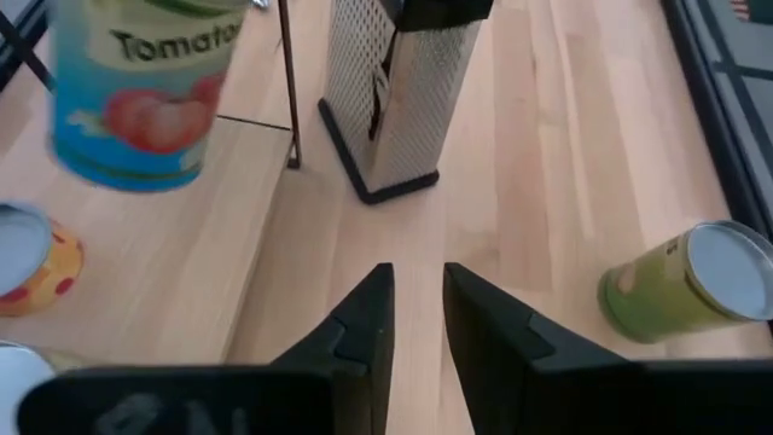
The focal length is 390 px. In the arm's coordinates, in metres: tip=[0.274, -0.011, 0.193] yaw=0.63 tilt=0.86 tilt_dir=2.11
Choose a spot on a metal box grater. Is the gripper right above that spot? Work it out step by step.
Metal box grater: pixel (393, 97)
Going straight down, the gripper lands at: (372, 374)
Offset right in the picture ≈ 0.001 m
Offset up in the picture ≈ 0.148 m
Picture right, in the arm's axes = (cos(yaw), sin(yaw)) = (cos(0.63), sin(0.63)) = (0.808, 0.589)
Picture up, in the arm's axes = (-sin(yaw), cos(yaw)) = (-0.589, 0.808)
Move = offset right * picture right + offset up * picture up = 0.001 * (0.808, 0.589) + 0.148 * (-0.589, 0.808) = (-0.086, 0.120) m
Target = tip + move = (0.274, -0.011) + (-0.086, 0.120) = (0.188, 0.109) m
Distance to move = sqrt((-0.086)^2 + 0.120^2) = 0.148 m
Lined up (within 0.02 m)? 0.148 >= 0.02, so no
